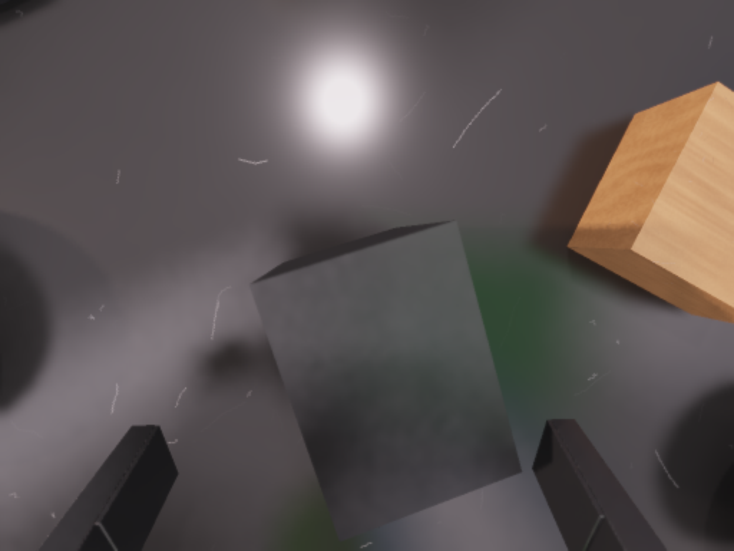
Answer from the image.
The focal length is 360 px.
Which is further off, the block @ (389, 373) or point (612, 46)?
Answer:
Point (612, 46)
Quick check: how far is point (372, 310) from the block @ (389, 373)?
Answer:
1.5 cm
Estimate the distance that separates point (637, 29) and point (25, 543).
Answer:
32.3 cm
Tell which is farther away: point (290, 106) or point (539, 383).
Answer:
Point (539, 383)
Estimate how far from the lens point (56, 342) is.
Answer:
13.5 cm
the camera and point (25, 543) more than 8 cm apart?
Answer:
Yes
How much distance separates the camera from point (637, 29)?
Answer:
15.0 cm
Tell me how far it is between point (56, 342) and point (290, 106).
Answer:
12.5 cm
